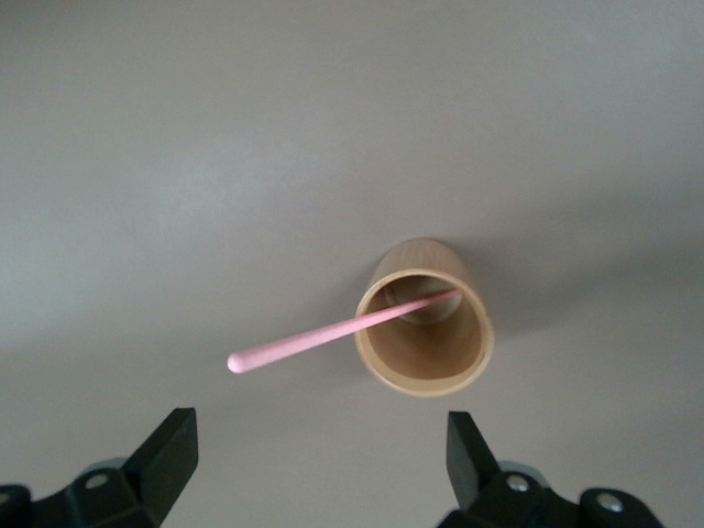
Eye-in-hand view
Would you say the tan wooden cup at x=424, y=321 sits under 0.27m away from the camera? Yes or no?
no
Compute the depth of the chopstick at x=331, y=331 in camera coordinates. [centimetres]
From the viewpoint of this photo, the chopstick at x=331, y=331 is 22.8cm away.
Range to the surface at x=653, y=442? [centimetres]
The z-distance from the camera to the surface at x=653, y=442 is 36.9cm.
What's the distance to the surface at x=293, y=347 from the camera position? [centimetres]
The camera is separated from the surface at x=293, y=347 by 20.5cm.
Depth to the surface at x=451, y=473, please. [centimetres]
From where the picture was taken, the surface at x=451, y=473 is about 14.1cm away.
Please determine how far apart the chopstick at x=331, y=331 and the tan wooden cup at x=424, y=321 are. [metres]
The distance separating the chopstick at x=331, y=331 and the tan wooden cup at x=424, y=321 is roughly 0.151m.
